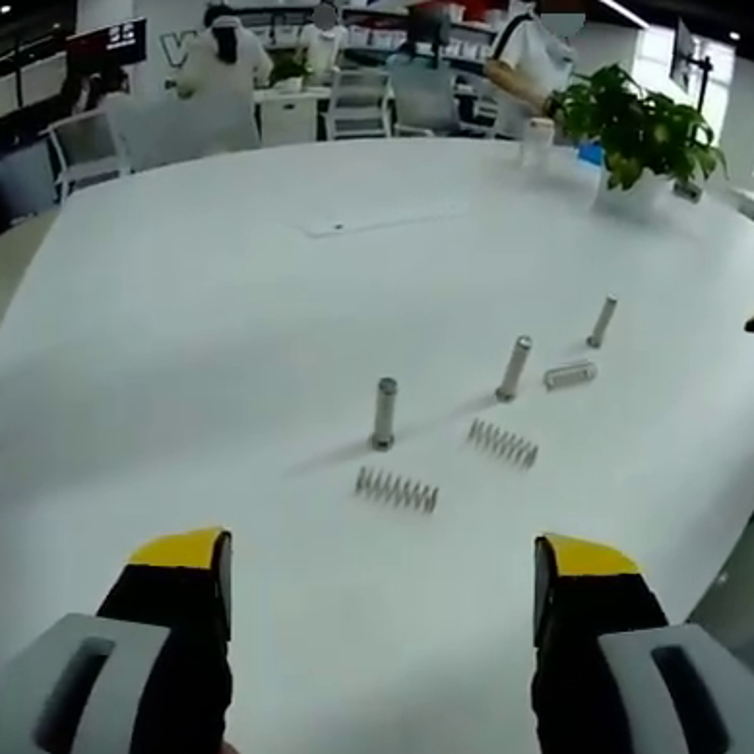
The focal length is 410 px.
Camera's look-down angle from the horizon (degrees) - 44 degrees
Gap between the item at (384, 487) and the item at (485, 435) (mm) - 51 millimetres
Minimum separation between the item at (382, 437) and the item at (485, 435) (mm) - 60 millimetres
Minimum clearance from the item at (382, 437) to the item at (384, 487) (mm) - 17 millimetres
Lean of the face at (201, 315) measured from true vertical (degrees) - 90 degrees
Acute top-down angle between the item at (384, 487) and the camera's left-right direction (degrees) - 16 degrees
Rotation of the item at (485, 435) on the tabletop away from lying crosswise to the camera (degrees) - 35 degrees
